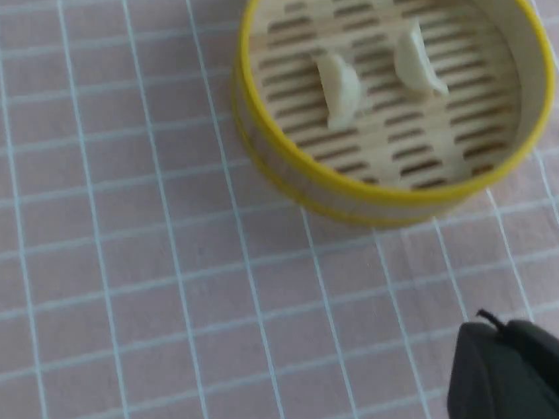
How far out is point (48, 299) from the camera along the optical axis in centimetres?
39.6

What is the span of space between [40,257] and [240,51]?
0.20m

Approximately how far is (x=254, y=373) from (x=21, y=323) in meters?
0.16

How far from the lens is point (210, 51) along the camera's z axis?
1.579ft

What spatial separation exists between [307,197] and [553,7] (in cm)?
31.8

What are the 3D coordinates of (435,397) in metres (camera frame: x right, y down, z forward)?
(0.109, 0.132, 0.419)

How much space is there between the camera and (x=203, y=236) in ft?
1.41

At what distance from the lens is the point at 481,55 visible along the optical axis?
1.495 feet

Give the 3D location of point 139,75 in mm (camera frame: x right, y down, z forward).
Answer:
(-109, -105, 464)

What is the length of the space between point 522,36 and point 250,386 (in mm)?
317

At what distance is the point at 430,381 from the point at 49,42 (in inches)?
15.01

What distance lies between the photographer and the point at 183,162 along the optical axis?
44.5cm

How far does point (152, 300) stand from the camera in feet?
1.34

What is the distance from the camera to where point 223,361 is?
0.40 meters

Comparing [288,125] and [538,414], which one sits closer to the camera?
[538,414]

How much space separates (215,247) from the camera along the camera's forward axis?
427 millimetres

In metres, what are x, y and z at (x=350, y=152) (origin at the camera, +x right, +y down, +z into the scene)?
(0.051, -0.041, 0.428)

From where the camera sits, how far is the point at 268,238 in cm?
43.6

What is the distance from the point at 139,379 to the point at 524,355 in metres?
0.33
